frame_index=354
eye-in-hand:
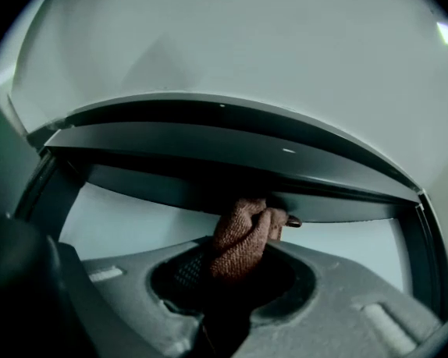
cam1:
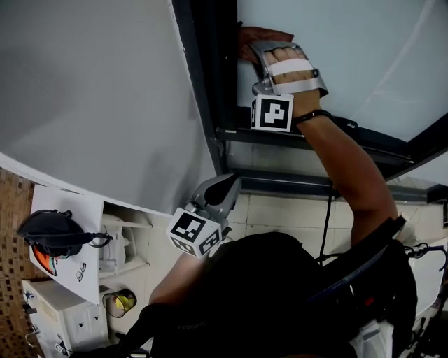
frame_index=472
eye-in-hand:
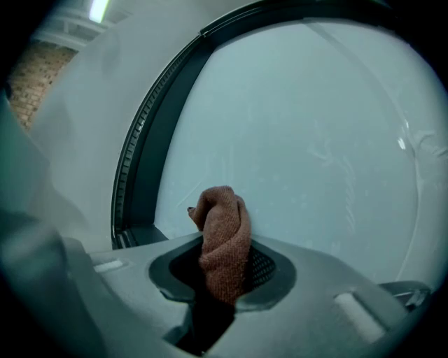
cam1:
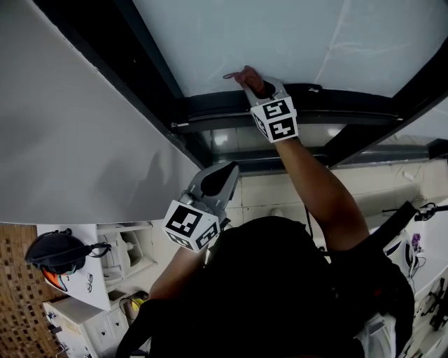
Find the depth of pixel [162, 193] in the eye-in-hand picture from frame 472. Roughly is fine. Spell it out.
two hundred five millimetres
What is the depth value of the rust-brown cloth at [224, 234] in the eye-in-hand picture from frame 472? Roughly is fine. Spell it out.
seventy-eight millimetres
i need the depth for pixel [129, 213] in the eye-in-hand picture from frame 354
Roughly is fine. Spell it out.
one hundred twenty-one millimetres
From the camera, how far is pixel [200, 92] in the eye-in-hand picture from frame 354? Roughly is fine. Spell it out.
one hundred twelve millimetres
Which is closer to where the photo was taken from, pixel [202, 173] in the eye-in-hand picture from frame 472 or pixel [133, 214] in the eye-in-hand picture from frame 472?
pixel [202, 173] in the eye-in-hand picture from frame 472
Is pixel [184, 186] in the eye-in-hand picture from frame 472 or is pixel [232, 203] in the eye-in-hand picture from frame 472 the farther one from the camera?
pixel [184, 186] in the eye-in-hand picture from frame 472
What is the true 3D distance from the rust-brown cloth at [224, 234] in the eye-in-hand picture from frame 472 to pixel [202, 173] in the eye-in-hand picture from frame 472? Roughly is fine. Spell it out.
ninety-two millimetres
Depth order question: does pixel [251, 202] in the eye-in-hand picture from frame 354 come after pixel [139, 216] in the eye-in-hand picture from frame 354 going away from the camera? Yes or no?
no
